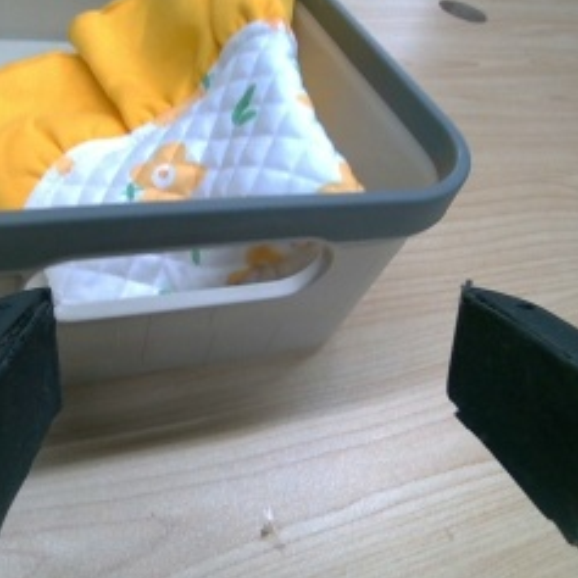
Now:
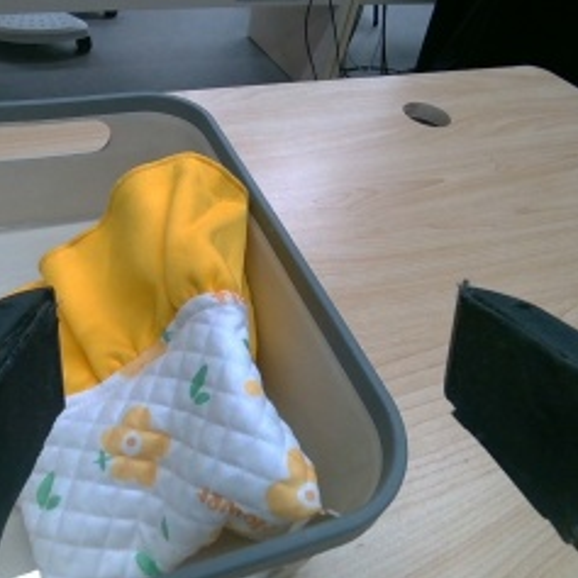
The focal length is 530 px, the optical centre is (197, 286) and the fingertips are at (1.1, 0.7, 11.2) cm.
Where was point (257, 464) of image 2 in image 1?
[307, 167]
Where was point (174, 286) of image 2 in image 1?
[221, 19]
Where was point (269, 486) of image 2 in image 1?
[319, 187]
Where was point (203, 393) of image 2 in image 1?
[248, 111]
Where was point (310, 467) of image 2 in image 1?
[358, 182]
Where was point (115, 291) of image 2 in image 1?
[152, 49]
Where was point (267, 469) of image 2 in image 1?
[317, 172]
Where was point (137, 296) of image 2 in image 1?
[176, 51]
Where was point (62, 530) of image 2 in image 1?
[82, 261]
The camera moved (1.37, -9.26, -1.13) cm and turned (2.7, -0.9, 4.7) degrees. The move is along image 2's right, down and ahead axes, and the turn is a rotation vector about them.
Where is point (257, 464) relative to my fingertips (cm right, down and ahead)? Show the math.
In image 1: (307, 167)
Lens distortion: small
With the camera's turn undone = (307, 167) rotated by (-2.7, 0.9, -4.7) degrees = (306, 184)
Shift in y = 184 - 464 = -280 px
Pixels from centre = 184 - 286 = -102 px
Depth = (focal length * move down - pixels from centre * move ahead) / shift = (530 * (-9.26) - (-102) * (-1.13)) / (-280) = (-4907.8 - 115.26) / (-280) = -5023.06 / (-280) = 17.9 cm
Right of the camera = (x - centre x) * depth / focal length = (257 - 197) * 17.9 / 530 = 2.0 cm
Down from the camera = (y - centre y) * depth / focal length = (464 - 286) * 17.9 / 530 = 6.0 cm
Offset = (right, down, depth) - fingertips = (2.0, 6.0, 17.9) - (1.1, 0.7, 11.2) = (0.9, 5.3, 6.7) cm
Between the fingers? no
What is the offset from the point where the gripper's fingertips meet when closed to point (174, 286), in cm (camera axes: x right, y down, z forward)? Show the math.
In image 1: (221, 19)
Lens distortion: small
With the camera's turn undone = (221, 19) rotated by (-2.7, 0.9, -4.7) degrees = (208, 48)
Shift in y = 48 - 286 = -238 px
Pixels from centre = 48 - 286 = -238 px
Depth = (focal length * move down - pixels from centre * move ahead) / shift = (530 * (-9.26) - (-238) * (-1.13)) / (-238) = (-4907.8 - 268.94) / (-238) = -5176.74 / (-238) = 21.8 cm
Right of the camera = (x - centre x) * depth / focal length = (174 - 197) * 21.8 / 530 = -0.9 cm
Down from the camera = (y - centre y) * depth / focal length = (286 - 286) * 21.8 / 530 = 0.0 cm
Offset = (right, down, depth) - fingertips = (-0.9, 0.0, 21.8) - (1.1, 0.7, 11.2) = (-2.0, -0.7, 10.6) cm
Between the fingers? no
